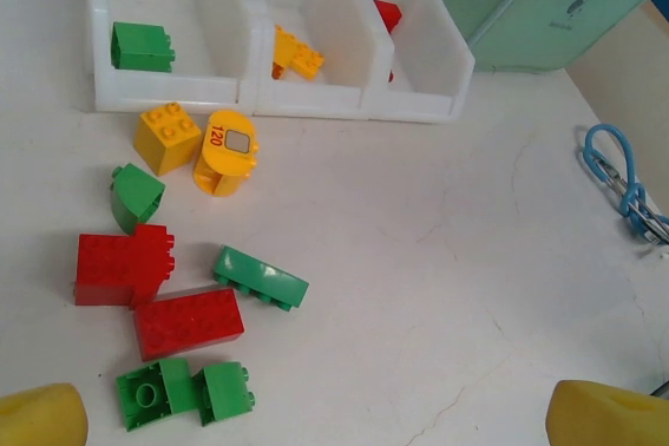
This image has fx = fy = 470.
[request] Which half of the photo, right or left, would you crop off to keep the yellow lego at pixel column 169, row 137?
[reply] right
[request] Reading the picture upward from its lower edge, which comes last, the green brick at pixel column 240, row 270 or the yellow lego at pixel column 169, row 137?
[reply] the yellow lego
